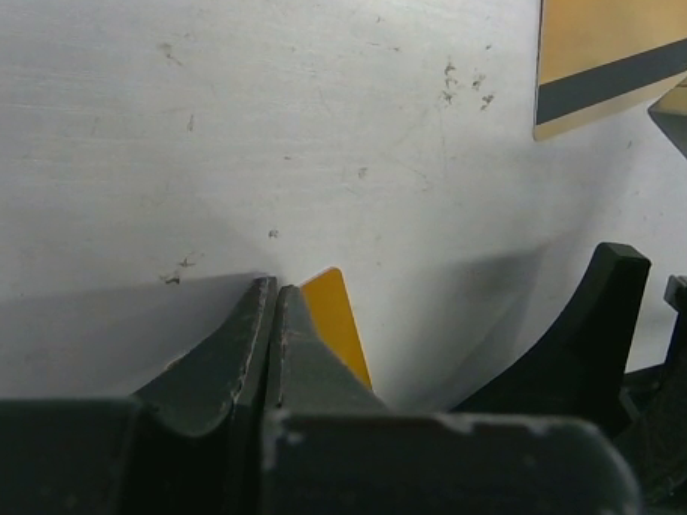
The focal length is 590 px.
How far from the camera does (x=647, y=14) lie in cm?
20.0

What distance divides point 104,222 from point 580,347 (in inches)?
5.93

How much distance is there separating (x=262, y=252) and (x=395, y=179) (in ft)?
0.141

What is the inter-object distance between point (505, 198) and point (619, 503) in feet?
0.552

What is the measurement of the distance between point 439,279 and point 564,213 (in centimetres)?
5.9

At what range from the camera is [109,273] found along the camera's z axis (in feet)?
0.410

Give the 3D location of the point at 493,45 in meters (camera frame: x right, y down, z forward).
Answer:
(0.042, -0.059, 0.166)

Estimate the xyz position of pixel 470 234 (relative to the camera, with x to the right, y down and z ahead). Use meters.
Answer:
(0.040, -0.008, 0.191)

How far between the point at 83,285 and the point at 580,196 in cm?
17.2

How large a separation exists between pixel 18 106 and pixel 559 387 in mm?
176

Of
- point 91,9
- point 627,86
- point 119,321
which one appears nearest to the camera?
point 91,9

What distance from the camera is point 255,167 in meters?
0.136

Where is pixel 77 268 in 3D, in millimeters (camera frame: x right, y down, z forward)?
(-56, 2, 121)

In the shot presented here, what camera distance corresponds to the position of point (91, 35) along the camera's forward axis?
105 millimetres

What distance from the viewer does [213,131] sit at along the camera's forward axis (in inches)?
4.99

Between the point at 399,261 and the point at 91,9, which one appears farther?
the point at 399,261

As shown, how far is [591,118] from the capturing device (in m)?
0.204

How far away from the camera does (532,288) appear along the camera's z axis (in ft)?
0.730

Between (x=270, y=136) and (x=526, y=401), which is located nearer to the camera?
(x=270, y=136)

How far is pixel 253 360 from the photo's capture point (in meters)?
0.094

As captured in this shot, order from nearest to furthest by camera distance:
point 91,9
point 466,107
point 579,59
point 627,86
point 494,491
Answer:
point 494,491 < point 91,9 < point 466,107 < point 579,59 < point 627,86

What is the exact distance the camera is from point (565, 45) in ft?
0.600

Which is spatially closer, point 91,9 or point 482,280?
point 91,9
